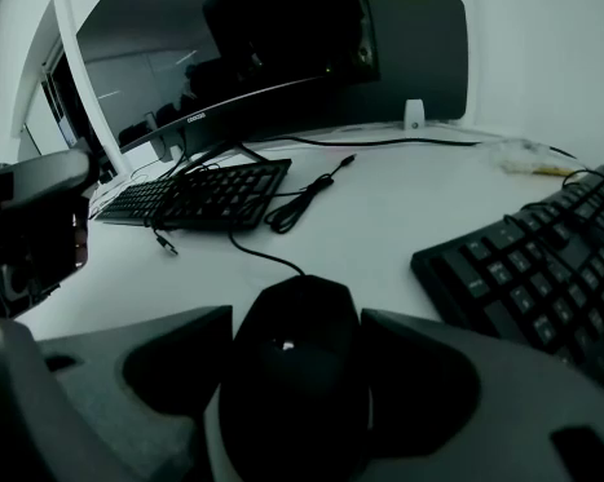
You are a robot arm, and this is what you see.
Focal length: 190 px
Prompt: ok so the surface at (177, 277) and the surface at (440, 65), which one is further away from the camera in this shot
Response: The surface at (440, 65).

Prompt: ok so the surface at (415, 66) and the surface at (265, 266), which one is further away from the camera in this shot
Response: The surface at (415, 66).

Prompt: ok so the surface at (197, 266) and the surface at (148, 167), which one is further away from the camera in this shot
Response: The surface at (148, 167).

